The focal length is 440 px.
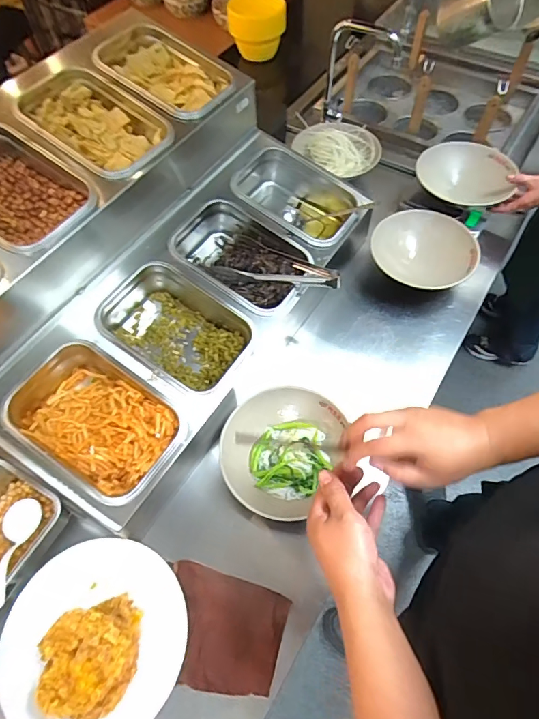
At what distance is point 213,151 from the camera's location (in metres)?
0.954

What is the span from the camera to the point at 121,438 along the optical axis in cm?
67.3

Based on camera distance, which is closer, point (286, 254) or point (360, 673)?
point (360, 673)

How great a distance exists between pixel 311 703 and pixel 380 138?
1590mm

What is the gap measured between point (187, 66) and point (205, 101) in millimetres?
121

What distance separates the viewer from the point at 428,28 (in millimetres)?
1392

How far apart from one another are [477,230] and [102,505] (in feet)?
3.374

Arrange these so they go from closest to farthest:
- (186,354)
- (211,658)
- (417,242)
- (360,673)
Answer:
1. (360,673)
2. (211,658)
3. (186,354)
4. (417,242)

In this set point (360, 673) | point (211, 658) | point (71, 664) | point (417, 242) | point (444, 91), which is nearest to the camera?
point (360, 673)

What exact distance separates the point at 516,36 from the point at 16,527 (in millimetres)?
1828

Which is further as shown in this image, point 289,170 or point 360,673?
point 289,170

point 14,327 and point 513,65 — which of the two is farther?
point 513,65

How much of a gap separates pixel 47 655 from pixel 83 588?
0.316 feet

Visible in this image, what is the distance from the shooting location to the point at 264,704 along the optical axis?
0.578 metres

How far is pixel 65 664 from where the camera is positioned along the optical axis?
0.538 m

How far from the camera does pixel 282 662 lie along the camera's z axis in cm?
61.3

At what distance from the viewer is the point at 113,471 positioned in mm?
662

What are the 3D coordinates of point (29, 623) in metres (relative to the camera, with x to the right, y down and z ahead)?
(-0.330, 0.363, 0.605)

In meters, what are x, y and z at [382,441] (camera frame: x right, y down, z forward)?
(0.117, 0.085, 0.454)

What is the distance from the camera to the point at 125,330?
30.64 inches

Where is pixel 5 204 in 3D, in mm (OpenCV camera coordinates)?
(-421, -246, 700)

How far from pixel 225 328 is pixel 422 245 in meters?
0.458

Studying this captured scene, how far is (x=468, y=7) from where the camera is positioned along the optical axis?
4.059 ft
